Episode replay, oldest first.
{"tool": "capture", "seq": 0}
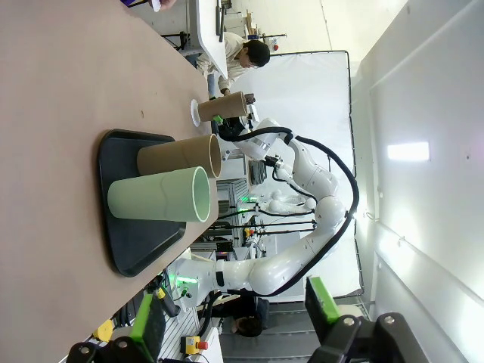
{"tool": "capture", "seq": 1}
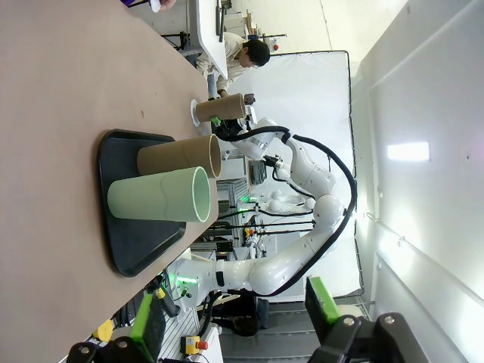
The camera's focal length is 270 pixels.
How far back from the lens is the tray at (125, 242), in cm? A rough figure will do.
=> About 47 cm from the camera.
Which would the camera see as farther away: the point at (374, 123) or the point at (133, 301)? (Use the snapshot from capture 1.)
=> The point at (374, 123) sits farther back.
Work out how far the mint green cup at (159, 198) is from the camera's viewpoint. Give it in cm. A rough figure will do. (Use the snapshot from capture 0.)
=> Its depth is about 39 cm.
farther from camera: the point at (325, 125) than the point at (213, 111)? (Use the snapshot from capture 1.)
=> yes
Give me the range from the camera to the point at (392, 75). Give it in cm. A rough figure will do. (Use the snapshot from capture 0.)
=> It's about 286 cm away.
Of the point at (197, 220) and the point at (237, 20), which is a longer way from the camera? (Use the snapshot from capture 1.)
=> Looks like the point at (237, 20).
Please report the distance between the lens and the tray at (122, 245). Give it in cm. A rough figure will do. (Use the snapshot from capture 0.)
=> Maybe 45 cm.
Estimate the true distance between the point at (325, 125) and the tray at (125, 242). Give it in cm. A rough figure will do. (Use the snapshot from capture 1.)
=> Close to 332 cm.
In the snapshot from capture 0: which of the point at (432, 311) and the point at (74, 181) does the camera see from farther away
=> The more distant is the point at (432, 311).
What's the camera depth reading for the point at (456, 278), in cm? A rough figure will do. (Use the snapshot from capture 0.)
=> About 182 cm.
